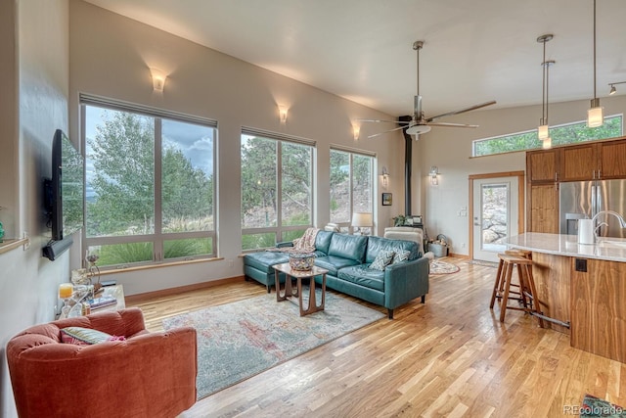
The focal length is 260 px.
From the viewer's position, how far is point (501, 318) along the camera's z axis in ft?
10.1

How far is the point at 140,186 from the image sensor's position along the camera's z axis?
3891 mm

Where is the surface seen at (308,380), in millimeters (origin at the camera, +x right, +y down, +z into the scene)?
(-35, 1352, 2078)

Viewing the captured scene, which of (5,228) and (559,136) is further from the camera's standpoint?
(559,136)

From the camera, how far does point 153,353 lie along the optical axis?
135 centimetres

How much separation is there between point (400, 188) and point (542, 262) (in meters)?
4.96

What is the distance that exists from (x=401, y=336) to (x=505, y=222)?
507 centimetres

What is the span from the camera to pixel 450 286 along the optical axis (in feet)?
14.6

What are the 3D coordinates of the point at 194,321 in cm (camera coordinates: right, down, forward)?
(-140, 133, 311)

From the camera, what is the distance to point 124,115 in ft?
12.3

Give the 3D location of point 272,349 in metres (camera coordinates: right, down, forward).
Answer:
(-0.39, 1.34, 2.50)

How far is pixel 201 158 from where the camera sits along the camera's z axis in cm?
441

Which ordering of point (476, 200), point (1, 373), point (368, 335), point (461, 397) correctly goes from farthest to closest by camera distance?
point (476, 200) → point (368, 335) → point (461, 397) → point (1, 373)

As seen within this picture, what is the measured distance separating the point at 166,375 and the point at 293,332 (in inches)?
63.0

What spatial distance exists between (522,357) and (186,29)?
18.6 feet

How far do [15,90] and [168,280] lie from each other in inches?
120

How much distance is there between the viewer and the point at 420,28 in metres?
3.63

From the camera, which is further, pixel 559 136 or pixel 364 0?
pixel 559 136

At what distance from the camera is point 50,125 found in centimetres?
237

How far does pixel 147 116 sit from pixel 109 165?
0.90m

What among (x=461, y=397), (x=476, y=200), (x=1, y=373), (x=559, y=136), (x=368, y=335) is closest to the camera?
(x=1, y=373)

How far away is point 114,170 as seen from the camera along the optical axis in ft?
12.1
